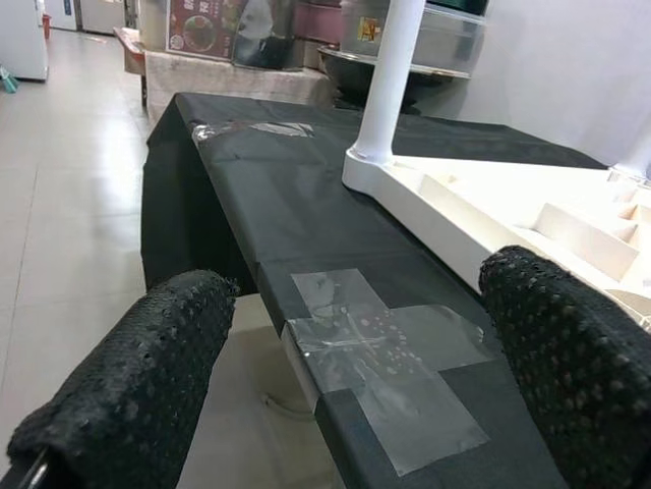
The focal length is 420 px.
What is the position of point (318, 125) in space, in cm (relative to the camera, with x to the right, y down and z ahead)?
(-2.2, -19.1, 67.9)

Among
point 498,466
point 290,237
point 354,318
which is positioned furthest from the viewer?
point 290,237

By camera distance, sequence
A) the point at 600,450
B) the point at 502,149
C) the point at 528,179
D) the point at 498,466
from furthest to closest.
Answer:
the point at 502,149 > the point at 528,179 > the point at 498,466 > the point at 600,450

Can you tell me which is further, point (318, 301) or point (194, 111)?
point (194, 111)

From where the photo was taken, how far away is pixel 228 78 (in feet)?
3.91

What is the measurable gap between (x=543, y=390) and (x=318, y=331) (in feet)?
0.57

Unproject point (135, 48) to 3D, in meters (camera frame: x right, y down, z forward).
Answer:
(-0.541, -0.534, 1.134)

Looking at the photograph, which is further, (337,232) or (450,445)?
(337,232)

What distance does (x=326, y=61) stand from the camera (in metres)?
1.13

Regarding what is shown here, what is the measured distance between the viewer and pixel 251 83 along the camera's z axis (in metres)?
1.23

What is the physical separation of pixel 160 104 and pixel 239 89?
23.0 cm

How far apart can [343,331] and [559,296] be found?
0.18 meters

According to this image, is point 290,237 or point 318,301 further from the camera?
point 290,237

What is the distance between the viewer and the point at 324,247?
1.083 ft

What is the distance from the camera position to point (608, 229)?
0.45 m

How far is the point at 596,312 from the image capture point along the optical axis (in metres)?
0.07

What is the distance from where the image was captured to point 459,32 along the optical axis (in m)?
1.08

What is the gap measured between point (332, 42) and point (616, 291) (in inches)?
48.39

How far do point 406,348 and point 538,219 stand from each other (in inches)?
11.41

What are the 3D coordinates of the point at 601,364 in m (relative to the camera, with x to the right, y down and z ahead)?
(0.041, 0.018, 0.063)

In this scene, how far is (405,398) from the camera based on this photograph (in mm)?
205

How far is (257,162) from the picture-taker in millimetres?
472

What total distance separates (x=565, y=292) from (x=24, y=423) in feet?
0.29
